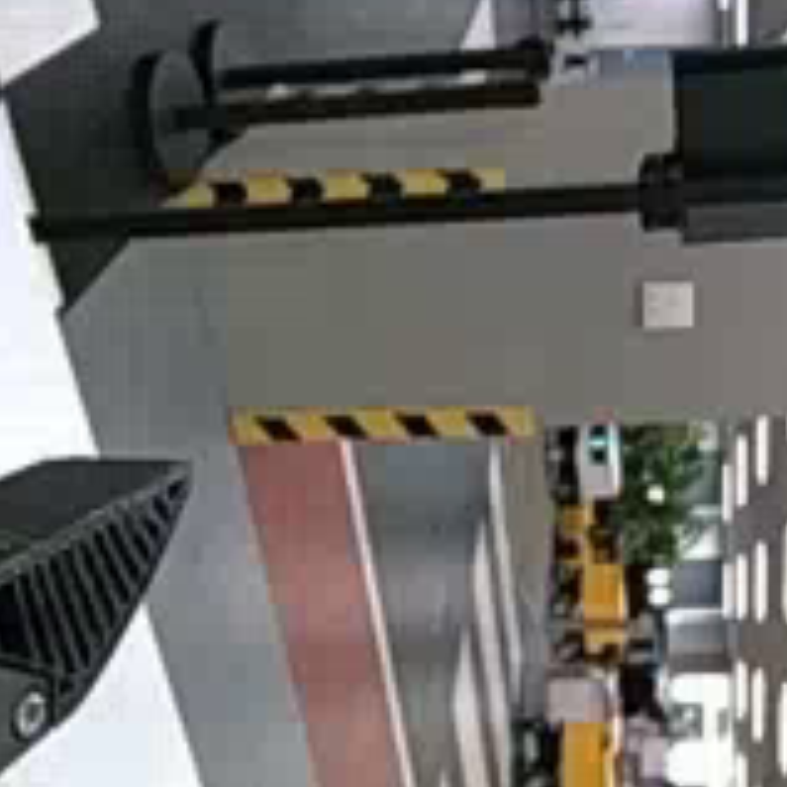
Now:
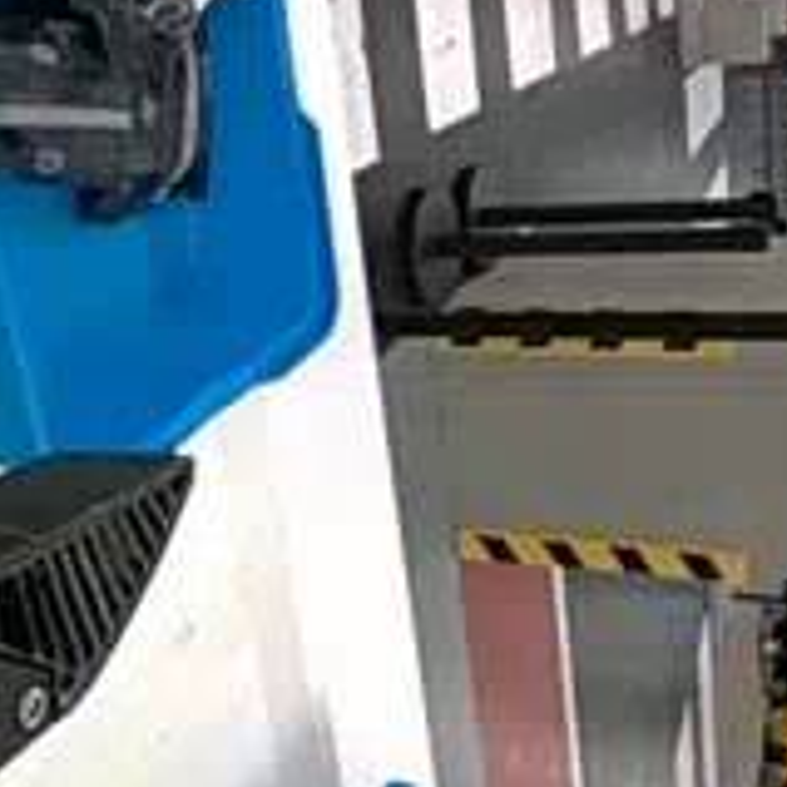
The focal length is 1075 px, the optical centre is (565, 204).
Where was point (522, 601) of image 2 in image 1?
[309, 476]
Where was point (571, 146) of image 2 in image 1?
out of view
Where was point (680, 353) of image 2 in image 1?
[454, 217]
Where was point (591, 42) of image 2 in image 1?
out of view
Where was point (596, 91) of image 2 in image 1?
out of view
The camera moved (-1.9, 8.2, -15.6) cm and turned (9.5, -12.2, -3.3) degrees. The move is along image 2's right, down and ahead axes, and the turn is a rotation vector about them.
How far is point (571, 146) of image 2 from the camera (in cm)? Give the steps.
Match in image 1: out of view, so can't triangulate
Depth by eye ≈ 425.5 cm
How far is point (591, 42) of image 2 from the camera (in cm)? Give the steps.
Match in image 1: out of view, so can't triangulate
Depth by eye ≈ 452.8 cm
